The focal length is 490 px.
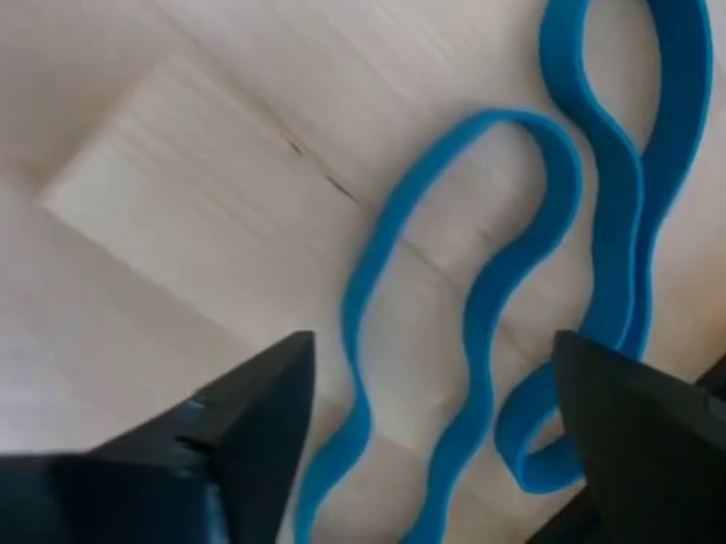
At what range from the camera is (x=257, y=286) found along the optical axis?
4.98 inches

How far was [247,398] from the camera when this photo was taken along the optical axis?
7.3 centimetres

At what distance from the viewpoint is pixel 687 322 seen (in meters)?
0.155

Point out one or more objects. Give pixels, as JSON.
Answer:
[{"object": "blue band", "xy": [492, 280]}]

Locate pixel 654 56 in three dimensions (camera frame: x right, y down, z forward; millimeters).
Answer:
(76, -56, 123)

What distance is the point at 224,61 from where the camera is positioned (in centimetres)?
10.8

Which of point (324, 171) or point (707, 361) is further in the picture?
point (707, 361)

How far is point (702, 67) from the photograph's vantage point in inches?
4.68

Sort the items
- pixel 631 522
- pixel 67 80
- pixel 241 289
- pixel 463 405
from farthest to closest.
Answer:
pixel 463 405 → pixel 241 289 → pixel 67 80 → pixel 631 522

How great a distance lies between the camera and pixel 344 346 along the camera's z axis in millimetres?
136

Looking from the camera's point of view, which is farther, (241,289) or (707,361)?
(707,361)

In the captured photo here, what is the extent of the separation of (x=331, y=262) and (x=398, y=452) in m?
0.067

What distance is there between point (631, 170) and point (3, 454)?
0.584 ft

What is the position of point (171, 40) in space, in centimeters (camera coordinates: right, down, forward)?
(-4.0, -4.8, 10.5)

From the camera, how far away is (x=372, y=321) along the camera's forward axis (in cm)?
13.6

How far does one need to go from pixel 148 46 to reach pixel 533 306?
11.7 centimetres

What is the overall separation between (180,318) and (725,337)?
0.172 m

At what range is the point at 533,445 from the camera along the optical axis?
15.9 centimetres
